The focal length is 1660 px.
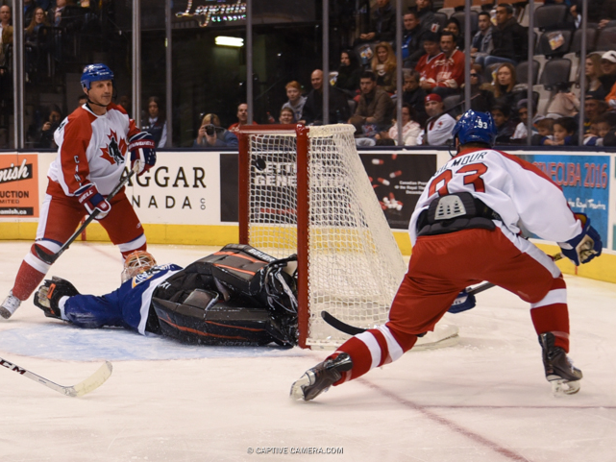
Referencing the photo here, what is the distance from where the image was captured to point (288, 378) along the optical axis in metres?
5.89

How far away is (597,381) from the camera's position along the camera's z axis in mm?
5895

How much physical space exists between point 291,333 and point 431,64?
708 centimetres

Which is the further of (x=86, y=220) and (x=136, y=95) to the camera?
(x=136, y=95)

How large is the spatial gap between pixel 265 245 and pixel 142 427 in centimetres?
364

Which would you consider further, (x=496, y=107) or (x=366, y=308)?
(x=496, y=107)

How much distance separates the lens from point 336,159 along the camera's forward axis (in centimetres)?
702

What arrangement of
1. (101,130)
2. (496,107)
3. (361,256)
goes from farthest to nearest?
(496,107)
(101,130)
(361,256)

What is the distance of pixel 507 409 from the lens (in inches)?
204

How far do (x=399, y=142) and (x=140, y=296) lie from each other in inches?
269

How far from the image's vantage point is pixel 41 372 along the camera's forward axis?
6.11 meters

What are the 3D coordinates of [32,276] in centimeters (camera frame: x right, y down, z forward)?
(-137, 22, 826)

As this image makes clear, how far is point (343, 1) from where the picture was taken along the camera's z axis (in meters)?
14.6

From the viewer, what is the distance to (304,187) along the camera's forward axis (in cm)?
677

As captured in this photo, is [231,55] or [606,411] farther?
[231,55]

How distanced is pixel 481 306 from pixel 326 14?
237 inches

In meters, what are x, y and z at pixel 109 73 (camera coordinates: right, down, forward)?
(-1.00, -0.79, 8.30)

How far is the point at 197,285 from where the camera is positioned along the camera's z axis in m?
6.89

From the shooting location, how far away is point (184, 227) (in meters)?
14.6

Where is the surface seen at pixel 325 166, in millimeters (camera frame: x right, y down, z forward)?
(73, -272, 7009)

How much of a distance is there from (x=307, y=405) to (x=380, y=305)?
182 cm

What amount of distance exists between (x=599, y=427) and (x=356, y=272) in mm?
2409

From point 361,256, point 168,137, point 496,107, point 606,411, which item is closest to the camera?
point 606,411
